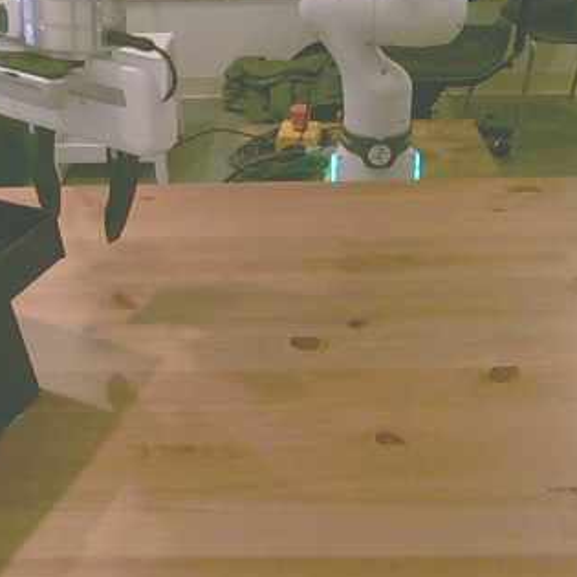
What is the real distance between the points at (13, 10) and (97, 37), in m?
0.074
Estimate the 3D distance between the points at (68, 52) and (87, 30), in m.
0.029
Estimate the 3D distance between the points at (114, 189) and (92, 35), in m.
0.134
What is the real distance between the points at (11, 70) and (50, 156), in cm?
8.6
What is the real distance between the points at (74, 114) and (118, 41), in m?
0.079
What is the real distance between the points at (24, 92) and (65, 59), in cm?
7.2
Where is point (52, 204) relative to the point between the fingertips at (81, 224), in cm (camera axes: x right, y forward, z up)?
-3.3, 1.5, 2.0
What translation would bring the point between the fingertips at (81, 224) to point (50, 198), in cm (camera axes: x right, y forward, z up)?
-3.3, 1.0, 2.5
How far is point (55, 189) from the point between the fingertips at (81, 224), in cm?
4.7
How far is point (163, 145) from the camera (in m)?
0.597
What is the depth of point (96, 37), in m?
0.576
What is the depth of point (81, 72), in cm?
59.6
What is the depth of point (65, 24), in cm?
56.3
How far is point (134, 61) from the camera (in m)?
0.570
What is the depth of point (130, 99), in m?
0.579
